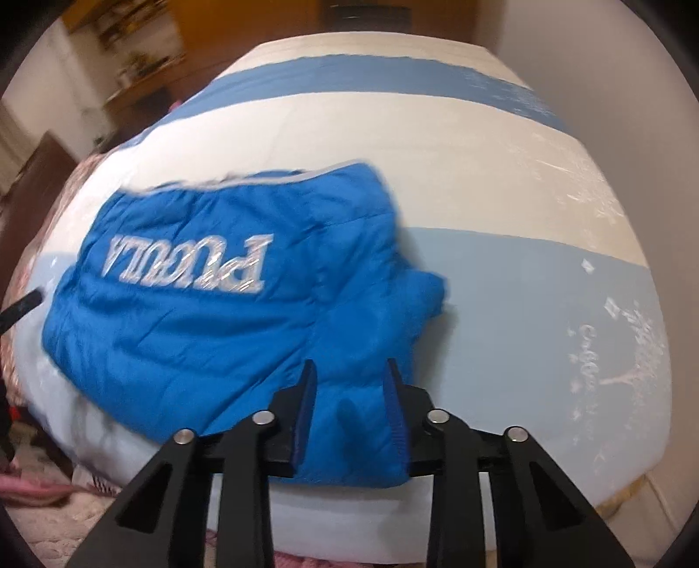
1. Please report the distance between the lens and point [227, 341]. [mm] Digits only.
161
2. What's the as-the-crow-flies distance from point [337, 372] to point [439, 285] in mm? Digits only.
88
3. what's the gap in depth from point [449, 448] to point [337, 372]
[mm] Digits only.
81
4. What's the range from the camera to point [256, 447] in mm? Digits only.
61
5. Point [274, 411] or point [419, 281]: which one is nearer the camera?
point [274, 411]
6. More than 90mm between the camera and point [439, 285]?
yes
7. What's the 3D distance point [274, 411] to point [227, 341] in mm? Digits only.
97
